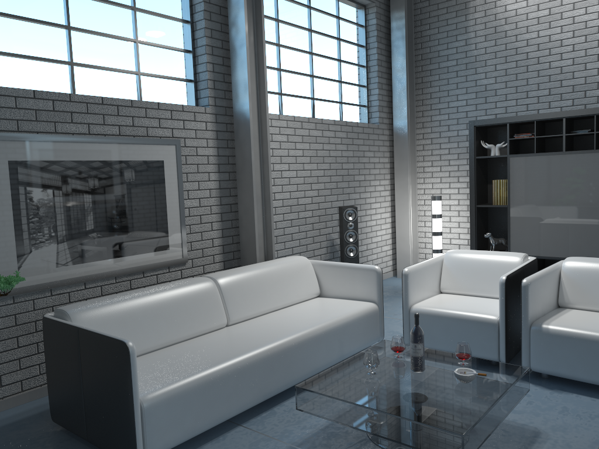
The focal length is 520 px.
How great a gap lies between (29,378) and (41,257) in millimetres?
785

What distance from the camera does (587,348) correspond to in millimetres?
3102

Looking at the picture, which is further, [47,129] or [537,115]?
[537,115]

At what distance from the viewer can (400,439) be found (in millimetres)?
2326

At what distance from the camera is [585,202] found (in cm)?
510

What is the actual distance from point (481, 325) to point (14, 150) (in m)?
3.25

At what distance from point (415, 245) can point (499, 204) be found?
1.42 m

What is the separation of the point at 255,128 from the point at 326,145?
4.44ft

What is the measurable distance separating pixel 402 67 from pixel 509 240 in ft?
8.27

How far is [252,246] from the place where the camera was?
4532mm

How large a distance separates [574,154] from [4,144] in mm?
4928

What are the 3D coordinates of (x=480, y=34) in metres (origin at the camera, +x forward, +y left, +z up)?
(6.17, -2.15, 2.26)

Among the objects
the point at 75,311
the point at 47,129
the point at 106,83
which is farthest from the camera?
the point at 106,83

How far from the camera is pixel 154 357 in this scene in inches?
118

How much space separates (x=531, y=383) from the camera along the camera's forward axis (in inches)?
130

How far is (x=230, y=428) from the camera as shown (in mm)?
2874

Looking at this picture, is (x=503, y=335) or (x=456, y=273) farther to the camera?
(x=456, y=273)

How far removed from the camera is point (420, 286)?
13.2 feet

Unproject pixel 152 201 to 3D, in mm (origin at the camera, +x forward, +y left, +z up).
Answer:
(4014, 1138, 179)

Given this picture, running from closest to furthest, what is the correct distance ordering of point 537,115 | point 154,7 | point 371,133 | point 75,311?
point 75,311 < point 154,7 < point 537,115 < point 371,133

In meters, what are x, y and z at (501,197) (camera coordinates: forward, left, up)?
(5.67, -2.20, 0.30)

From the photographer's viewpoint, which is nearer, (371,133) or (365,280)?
(365,280)

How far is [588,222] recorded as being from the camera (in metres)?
5.10
